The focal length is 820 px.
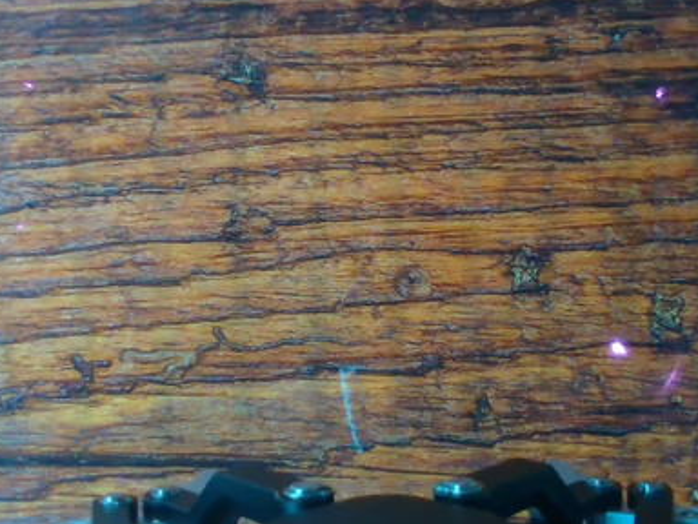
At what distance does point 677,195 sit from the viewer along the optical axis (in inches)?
16.43

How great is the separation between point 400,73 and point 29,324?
230 mm

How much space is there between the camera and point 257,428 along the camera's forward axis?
0.431 meters

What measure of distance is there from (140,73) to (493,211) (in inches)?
7.69

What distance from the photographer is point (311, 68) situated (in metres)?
0.425

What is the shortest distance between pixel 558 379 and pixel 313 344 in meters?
0.129

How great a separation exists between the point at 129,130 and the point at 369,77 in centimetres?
12.6

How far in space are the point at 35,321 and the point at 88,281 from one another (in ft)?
0.110

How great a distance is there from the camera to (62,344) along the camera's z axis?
0.435m

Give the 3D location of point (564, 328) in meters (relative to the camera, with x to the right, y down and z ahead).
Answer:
(0.112, 0.035, 0.422)

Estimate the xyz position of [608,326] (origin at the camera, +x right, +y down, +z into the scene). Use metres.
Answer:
(0.135, 0.034, 0.421)

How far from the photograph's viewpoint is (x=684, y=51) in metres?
0.415

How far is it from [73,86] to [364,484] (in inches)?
9.98

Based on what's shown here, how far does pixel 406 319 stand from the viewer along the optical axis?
42.6 cm

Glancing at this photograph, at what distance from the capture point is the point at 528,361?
423 millimetres

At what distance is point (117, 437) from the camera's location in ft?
1.427

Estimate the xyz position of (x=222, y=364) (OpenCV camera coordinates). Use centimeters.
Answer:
(-6.5, 5.3, 43.1)

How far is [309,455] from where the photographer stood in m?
0.430
